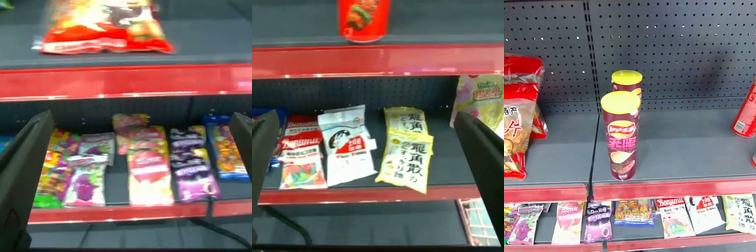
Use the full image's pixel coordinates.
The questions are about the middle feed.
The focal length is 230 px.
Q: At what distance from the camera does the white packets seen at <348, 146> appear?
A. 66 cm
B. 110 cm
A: A
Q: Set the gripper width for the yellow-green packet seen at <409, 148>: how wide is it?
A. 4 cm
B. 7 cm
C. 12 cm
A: C
